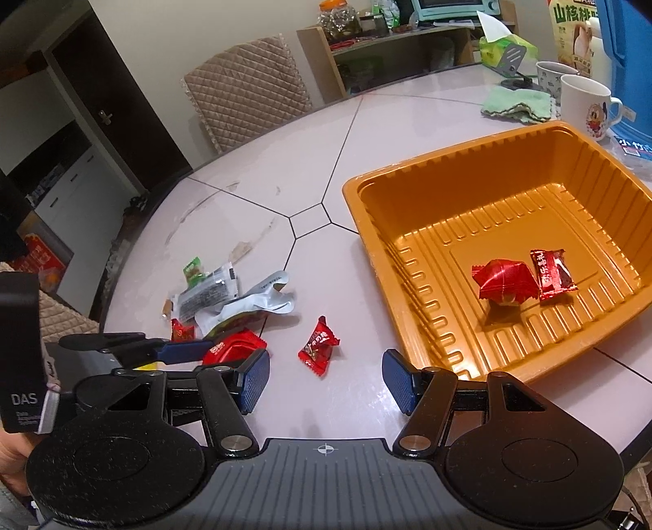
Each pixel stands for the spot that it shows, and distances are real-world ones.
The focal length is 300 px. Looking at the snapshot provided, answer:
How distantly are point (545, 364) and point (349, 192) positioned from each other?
7.93 inches

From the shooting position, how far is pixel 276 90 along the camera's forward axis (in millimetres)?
1015

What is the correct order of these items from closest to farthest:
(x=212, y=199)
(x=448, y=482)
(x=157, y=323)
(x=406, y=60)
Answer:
(x=448, y=482) < (x=157, y=323) < (x=212, y=199) < (x=406, y=60)

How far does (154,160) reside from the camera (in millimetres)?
2576

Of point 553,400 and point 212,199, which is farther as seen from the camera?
point 212,199

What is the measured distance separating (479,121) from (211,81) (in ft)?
3.339

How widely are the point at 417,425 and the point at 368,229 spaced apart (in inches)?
6.87

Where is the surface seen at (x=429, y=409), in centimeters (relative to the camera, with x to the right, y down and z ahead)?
(2.7, 3.3, 7.0)

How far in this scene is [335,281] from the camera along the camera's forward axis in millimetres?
291

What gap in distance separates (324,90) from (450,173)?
1.179 meters

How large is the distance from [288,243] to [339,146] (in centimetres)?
21.2

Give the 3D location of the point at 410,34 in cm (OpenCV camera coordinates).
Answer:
(30.8, -89.8, 80.3)

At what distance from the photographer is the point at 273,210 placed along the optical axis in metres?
0.400

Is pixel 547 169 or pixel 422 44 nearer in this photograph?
pixel 547 169

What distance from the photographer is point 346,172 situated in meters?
0.400

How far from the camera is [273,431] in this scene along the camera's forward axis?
0.726 ft

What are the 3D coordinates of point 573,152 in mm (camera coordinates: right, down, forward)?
(267, -140, 224)

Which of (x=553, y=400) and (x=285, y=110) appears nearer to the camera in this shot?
(x=553, y=400)

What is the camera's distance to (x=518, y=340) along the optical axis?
194mm

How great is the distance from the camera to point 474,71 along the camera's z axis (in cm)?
53.2

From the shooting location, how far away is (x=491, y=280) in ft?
0.608

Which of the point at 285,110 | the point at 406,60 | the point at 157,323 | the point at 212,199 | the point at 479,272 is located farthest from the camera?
the point at 406,60

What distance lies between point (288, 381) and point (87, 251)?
245.6cm
